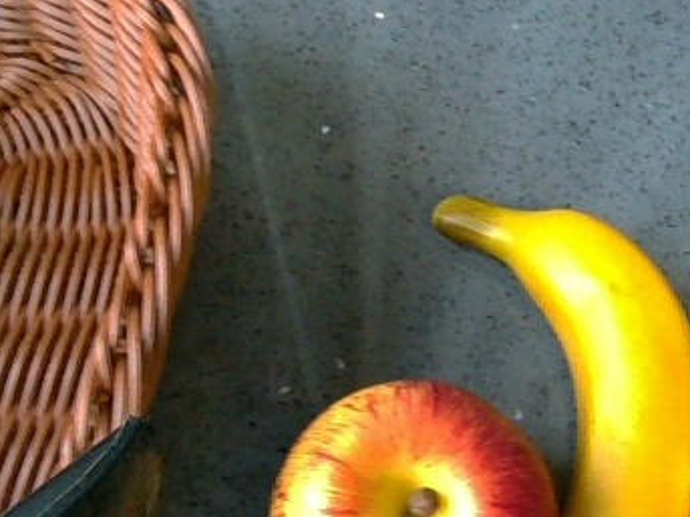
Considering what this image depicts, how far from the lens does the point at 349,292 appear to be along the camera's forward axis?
0.281 meters

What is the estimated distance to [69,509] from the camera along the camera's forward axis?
0.264ft

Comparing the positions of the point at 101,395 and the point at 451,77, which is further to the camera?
the point at 451,77

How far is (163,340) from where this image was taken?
199mm

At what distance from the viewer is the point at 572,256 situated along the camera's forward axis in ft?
0.814

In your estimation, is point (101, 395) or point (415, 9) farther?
point (415, 9)

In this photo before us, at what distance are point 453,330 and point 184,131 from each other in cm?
11.1

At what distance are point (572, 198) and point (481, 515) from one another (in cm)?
14.6

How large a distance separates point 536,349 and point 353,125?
111 mm

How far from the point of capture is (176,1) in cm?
24.3

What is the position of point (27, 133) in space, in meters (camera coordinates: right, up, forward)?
(-0.113, 0.045, 0.296)

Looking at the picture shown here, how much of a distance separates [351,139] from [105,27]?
0.310 ft

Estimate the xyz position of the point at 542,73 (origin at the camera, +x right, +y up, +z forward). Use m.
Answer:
(0.079, 0.074, 0.318)

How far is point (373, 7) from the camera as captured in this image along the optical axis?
337mm

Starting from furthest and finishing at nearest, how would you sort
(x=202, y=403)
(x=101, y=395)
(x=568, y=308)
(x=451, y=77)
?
(x=451, y=77) > (x=202, y=403) > (x=568, y=308) > (x=101, y=395)

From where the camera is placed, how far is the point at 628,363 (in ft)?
0.740

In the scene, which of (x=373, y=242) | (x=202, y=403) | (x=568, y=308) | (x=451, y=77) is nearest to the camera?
(x=568, y=308)

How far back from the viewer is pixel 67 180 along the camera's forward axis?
0.932 ft

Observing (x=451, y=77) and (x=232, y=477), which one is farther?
(x=451, y=77)

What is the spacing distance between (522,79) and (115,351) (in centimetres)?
19.8

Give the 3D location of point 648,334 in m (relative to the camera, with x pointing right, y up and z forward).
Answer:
(0.089, -0.022, 0.228)

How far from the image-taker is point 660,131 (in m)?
0.303

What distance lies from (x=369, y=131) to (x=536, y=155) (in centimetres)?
6.4
